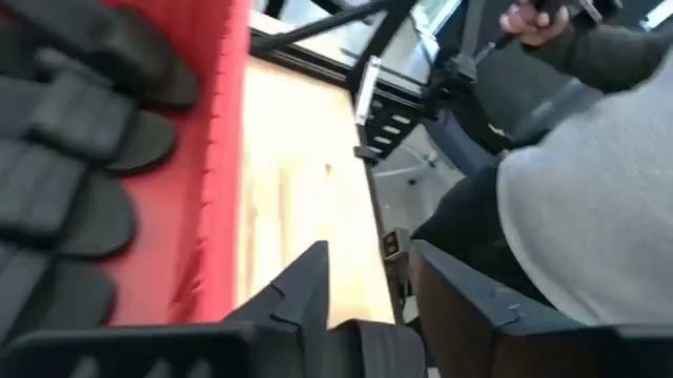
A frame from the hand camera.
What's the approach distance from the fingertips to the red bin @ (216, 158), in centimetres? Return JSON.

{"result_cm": 18.1}

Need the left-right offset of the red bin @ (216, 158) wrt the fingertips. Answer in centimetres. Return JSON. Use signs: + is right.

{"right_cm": -11.4}

